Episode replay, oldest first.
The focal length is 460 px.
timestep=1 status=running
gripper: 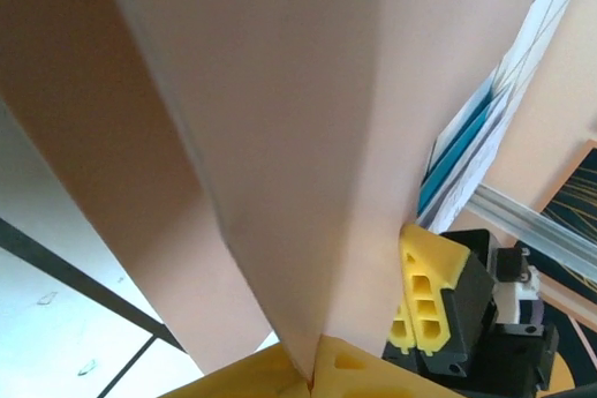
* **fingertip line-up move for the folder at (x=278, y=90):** left 0.01 m, up 0.05 m
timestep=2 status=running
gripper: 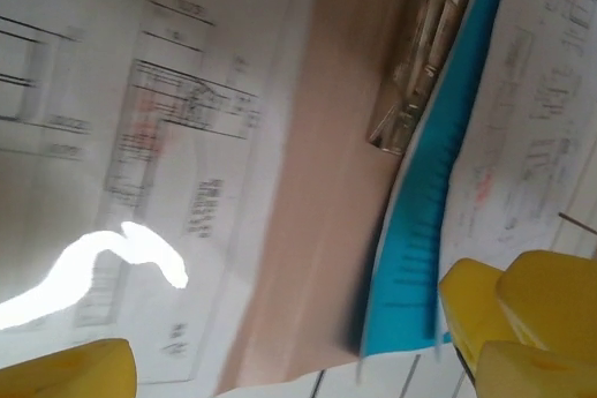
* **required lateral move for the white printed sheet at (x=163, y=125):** left
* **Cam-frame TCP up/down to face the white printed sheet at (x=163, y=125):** up
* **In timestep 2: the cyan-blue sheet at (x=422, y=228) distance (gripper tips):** 0.15 m
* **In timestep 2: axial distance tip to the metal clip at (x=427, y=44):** 0.13 m
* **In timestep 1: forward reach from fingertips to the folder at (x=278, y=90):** 0.02 m
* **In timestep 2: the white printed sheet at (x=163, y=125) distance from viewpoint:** 0.12 m
